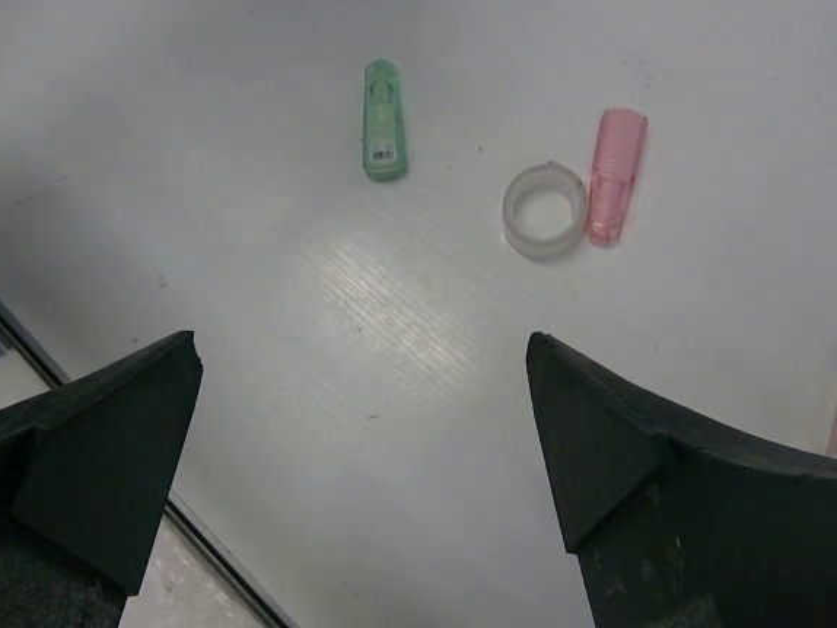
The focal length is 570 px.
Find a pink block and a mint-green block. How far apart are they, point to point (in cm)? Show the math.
Pink block: pixel (614, 172), depth: about 33.5 cm
Mint-green block: pixel (384, 123), depth: about 36.7 cm
Gap across the image: about 14.0 cm
Depth gap = 36.7 - 33.5 = 3.2 cm
Total distance = sqrt(gap across the image^2 + depth gap^2) = sqrt(14.0^2 + 3.2^2) = 14.4 cm
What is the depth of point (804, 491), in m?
0.05
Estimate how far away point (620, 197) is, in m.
0.33
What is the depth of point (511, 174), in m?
0.36
